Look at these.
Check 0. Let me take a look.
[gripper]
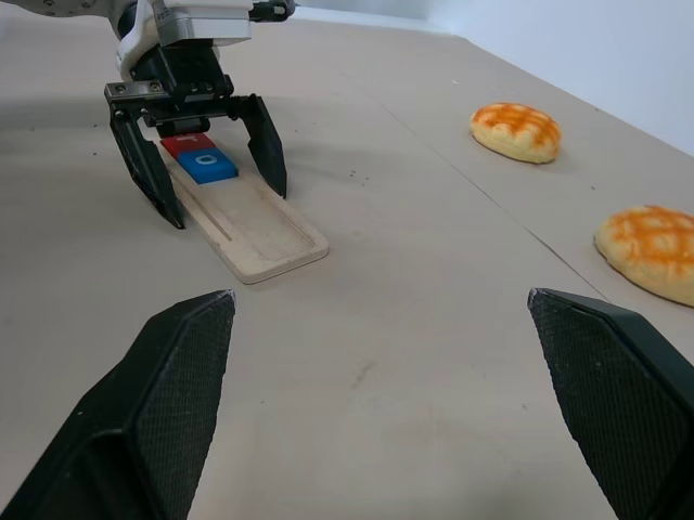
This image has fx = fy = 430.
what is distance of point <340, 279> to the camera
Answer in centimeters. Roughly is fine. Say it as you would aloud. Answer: twenty-five centimetres
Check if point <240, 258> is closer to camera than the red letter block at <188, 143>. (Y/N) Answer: Y
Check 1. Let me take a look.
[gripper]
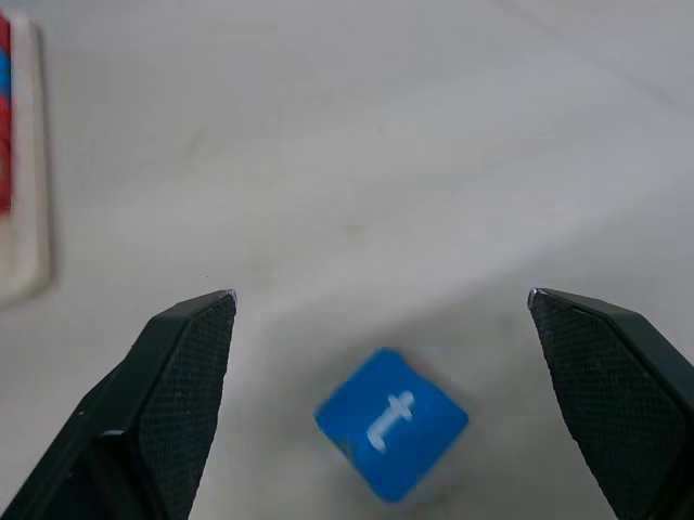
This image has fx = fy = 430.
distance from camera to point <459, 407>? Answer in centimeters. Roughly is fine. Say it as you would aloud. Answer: eleven centimetres
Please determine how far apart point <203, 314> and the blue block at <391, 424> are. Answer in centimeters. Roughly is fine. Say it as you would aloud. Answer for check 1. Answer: five centimetres
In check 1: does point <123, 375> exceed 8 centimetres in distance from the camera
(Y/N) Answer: N
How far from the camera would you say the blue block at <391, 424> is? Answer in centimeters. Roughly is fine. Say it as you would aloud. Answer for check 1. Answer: ten centimetres
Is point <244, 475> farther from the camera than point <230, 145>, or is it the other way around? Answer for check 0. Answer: point <230, 145>
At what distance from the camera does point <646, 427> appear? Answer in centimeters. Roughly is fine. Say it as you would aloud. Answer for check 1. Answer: six centimetres
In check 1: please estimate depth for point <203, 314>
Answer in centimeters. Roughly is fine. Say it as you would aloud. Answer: eight centimetres
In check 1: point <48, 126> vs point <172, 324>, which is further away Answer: point <48, 126>
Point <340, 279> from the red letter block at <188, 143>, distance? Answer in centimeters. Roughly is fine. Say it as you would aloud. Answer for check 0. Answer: sixteen centimetres
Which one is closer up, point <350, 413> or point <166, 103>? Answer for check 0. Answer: point <350, 413>
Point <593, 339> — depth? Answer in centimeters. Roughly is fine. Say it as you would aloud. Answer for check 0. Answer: eight centimetres
